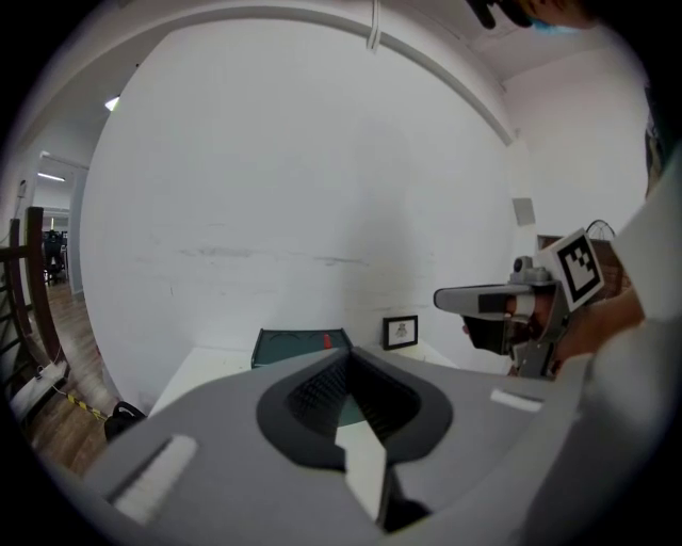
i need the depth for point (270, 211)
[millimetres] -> 358 mm
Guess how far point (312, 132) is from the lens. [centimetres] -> 35.1 cm
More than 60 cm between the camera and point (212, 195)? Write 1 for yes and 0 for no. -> 0
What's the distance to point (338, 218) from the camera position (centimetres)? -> 41.5 cm
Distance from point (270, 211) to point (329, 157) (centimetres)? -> 21.7 cm
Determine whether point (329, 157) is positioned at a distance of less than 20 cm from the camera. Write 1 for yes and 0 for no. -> 0
